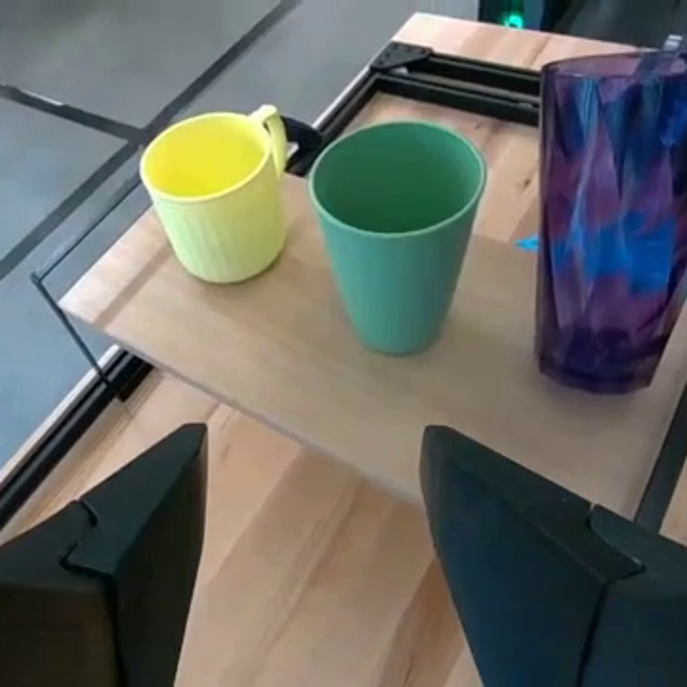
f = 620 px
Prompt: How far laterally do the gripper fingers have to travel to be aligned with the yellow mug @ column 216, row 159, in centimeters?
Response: 4.9 cm left

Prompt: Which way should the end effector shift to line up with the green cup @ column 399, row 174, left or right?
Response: right

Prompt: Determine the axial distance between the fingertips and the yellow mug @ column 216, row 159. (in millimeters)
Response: ~356 mm

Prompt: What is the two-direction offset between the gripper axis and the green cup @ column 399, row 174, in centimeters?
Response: 6.2 cm right, 2.9 cm up

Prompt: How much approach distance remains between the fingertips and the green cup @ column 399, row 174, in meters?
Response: ~0.261 m

